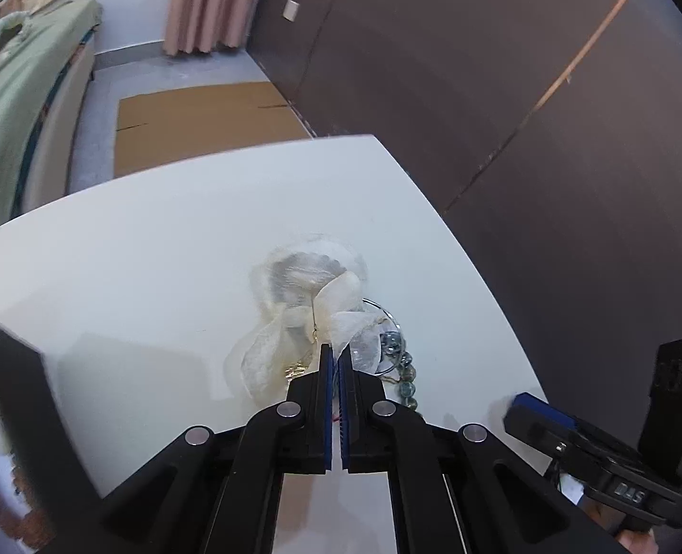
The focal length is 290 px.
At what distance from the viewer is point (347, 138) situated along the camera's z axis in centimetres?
27.0

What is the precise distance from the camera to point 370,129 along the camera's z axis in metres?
0.754

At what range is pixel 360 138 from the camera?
0.910 feet

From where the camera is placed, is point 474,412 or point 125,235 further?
point 474,412

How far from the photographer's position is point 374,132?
746 millimetres

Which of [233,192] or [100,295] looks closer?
[100,295]

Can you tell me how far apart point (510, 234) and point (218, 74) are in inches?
52.36

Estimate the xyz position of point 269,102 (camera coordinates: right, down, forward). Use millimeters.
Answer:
(-284, -705, 1007)

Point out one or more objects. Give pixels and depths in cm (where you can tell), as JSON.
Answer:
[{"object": "cream sheer organza pouch", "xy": [303, 302], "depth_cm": 16.9}, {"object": "silver ring", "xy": [386, 314]}, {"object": "black-framed box", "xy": [8, 402]}, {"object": "white table", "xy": [141, 268], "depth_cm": 14.4}, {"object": "dark wall", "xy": [519, 112], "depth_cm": 41.9}]

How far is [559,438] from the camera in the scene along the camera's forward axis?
0.110 meters

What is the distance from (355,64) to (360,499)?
0.943m

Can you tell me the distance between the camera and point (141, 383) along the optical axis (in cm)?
11.8

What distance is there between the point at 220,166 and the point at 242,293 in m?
0.108

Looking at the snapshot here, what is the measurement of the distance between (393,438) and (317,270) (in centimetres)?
12.5

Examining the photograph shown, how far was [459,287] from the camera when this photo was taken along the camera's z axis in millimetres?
225

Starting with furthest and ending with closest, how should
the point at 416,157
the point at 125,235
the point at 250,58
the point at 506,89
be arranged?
the point at 250,58 > the point at 416,157 > the point at 506,89 > the point at 125,235

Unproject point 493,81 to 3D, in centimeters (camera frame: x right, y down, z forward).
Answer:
(31.0, -39.3, 43.2)

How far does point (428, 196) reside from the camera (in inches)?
26.62
